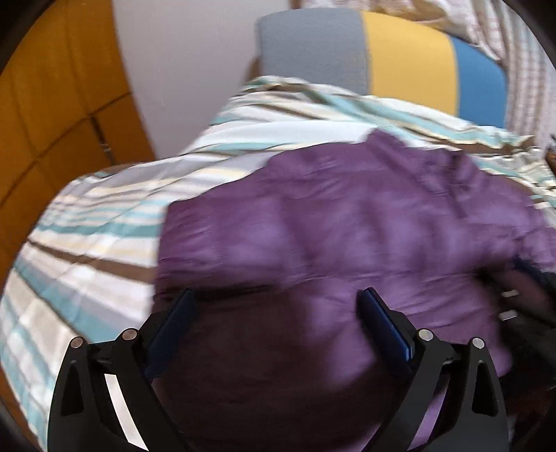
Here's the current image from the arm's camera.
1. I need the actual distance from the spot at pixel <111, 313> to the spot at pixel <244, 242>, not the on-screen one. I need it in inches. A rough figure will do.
approx. 6 inches
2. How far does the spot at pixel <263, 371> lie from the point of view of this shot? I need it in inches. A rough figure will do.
approx. 4 inches
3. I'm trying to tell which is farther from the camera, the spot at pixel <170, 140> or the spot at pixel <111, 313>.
the spot at pixel <170, 140>
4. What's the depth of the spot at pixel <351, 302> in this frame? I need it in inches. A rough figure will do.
approx. 4 inches
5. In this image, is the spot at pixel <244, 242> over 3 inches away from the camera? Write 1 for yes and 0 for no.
1
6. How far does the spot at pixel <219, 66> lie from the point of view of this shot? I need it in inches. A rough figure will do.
approx. 33 inches
